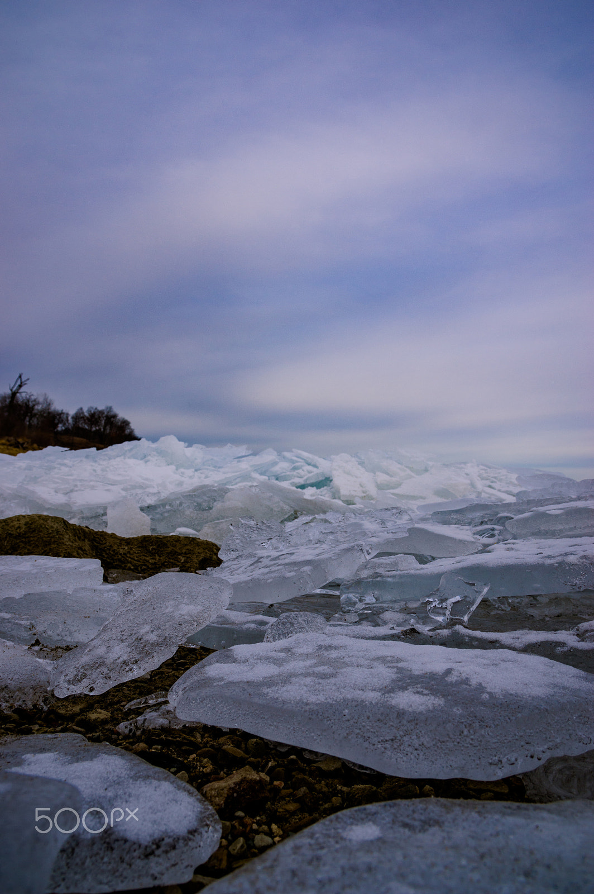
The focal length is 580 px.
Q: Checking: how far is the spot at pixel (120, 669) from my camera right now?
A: About 118.5 centimetres
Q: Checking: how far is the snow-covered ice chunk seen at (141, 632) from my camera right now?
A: About 129.9 centimetres
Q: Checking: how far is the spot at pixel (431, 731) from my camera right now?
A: About 83.0 centimetres
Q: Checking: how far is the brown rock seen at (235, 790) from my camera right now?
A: About 77.7 centimetres
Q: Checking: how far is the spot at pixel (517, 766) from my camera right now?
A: About 77.7 centimetres
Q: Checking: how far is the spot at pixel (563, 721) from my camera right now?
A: About 83.5 centimetres
